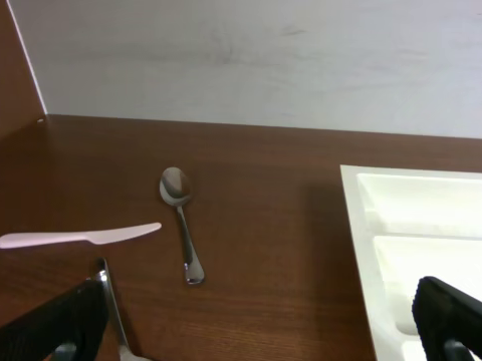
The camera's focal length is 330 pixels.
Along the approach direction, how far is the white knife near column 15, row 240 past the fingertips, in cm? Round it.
around 22 cm

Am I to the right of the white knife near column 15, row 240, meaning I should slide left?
yes

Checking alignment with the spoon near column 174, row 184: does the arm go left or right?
left

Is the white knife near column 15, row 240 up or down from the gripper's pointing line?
down

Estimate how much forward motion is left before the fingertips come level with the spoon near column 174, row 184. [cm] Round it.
around 31 cm

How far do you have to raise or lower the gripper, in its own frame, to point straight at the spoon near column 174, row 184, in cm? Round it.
12 cm down

